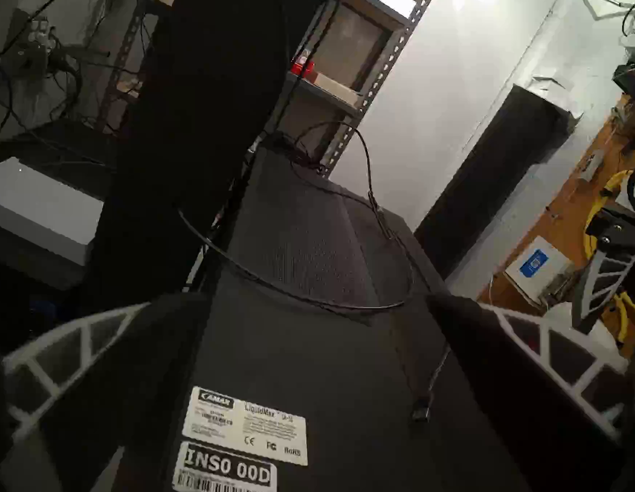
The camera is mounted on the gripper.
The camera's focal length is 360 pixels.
[request] Need depth of the stickers seen at (245, 425) from the camera. Roughly is fine.
[reply] roughly 0.2 m
[request] the depth at the spot at pixel (186, 307)? Roughly is fine.
[reply] roughly 0.1 m
[request] what depth is the spot at pixel (411, 101) at
Roughly is fine.
[reply] roughly 1.6 m
[request] What's the distance from my viewpoint to the spot at pixel (560, 91)? Roughly is fine.
[reply] roughly 1.3 m
[request] Please identify which of the spot at pixel (138, 17) and the spot at pixel (544, 56) is nearest the camera.
[reply] the spot at pixel (138, 17)
[request] From this vantage point, how far off is the spot at pixel (109, 114)? Roughly is fine.
[reply] roughly 1.4 m
[request] So how far away from us is the spot at pixel (522, 279) in this picture? Roughly is fine.
[reply] roughly 1.3 m
